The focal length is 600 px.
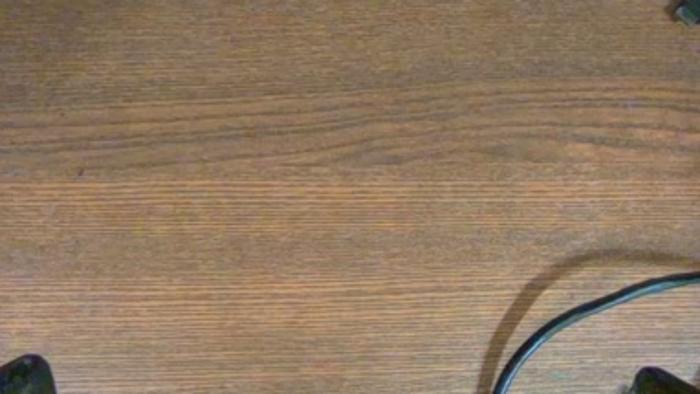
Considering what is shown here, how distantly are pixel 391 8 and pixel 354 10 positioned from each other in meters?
0.02

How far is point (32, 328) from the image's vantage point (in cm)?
27.2

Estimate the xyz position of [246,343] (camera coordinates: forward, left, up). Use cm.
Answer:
(27.9, 4.8, -6.8)

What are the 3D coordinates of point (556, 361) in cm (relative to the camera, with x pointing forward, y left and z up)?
(29.0, -10.0, -8.0)

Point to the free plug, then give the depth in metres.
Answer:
(697, 4), 0.318 metres

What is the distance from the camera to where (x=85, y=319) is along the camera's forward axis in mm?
274

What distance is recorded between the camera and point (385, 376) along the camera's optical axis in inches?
11.11

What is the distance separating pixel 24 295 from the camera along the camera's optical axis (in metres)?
0.27

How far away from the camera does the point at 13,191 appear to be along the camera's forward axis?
27.9cm

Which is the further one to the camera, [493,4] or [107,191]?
[493,4]

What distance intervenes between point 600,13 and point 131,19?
0.24 metres

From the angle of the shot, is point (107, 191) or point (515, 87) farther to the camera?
point (515, 87)

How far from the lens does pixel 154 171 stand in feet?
0.94

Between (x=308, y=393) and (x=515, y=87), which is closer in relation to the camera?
(x=308, y=393)

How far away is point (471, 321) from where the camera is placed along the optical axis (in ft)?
0.95

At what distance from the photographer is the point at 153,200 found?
0.28 metres

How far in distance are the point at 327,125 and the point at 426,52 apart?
0.07 meters

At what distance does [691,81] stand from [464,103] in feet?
0.42
